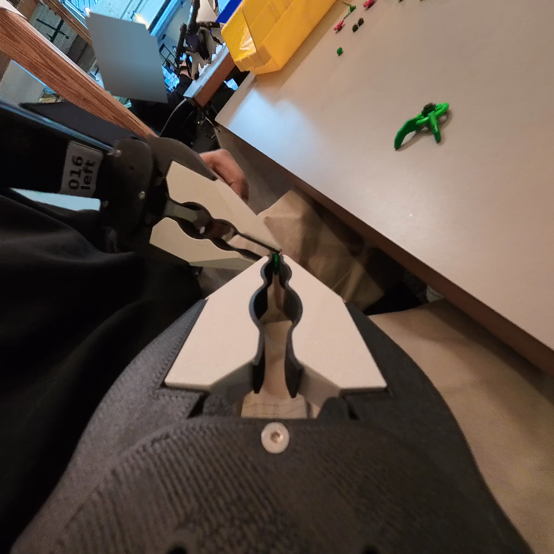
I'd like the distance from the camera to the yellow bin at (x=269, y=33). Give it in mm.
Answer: I'd estimate 396 millimeters.
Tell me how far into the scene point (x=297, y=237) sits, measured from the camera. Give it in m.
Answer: Somewhere near 0.277 meters.
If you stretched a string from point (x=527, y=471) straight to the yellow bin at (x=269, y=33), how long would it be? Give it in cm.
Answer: Roughly 59.2 centimeters.
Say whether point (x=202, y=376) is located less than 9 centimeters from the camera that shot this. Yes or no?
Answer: Yes.
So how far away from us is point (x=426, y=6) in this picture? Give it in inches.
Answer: About 8.2 inches from the camera.
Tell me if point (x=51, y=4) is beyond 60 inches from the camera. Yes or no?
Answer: Yes.
